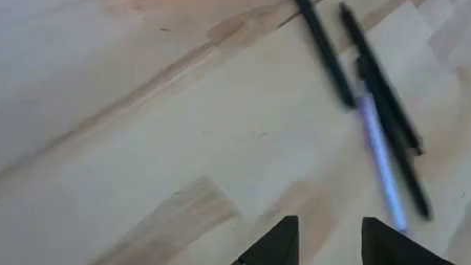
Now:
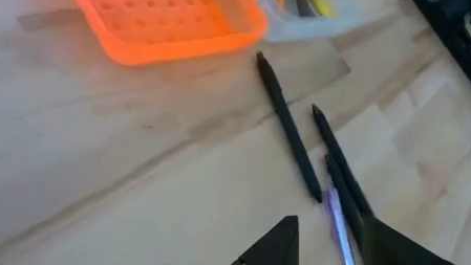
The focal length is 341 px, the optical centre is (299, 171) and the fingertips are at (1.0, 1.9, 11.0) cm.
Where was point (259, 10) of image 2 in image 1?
out of view
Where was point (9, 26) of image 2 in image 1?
out of view
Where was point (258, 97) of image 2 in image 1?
out of view
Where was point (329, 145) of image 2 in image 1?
[361, 47]
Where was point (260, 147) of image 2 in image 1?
[286, 50]
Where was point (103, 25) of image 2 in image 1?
out of view
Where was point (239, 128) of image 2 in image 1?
[263, 29]
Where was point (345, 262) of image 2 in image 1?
[381, 171]
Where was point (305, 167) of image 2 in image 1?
[336, 71]
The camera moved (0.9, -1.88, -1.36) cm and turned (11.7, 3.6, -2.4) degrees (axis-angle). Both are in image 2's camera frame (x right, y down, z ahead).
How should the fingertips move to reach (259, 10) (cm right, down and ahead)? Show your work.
In image 1: out of view, so can't triangulate
Depth ≈ 29.9 cm
Right of the camera = (x − centre x) × depth / focal length = (259 − 299) × 29.9 / 341 = -3.5 cm
Down from the camera = (y − centre y) × depth / focal length = (10 − 171) × 29.9 / 341 = -14.1 cm
From the fingertips = (right, down, depth) − fingertips = (-3.5, -14.1, 29.9) − (1.0, 1.9, 11.0) = (-4.5, -16.0, 18.9) cm
Is that point where the fingertips would close? no
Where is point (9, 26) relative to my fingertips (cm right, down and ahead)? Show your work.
In image 1: out of view, so can't triangulate
Depth ≈ 21.2 cm
Right of the camera ≈ -18.3 cm
Down from the camera ≈ -9.1 cm
From the fingertips = (right, down, depth) − fingertips = (-18.3, -9.1, 21.2) − (1.0, 1.9, 11.0) = (-19.3, -11.0, 10.2) cm
Is that point where the fingertips would close? no
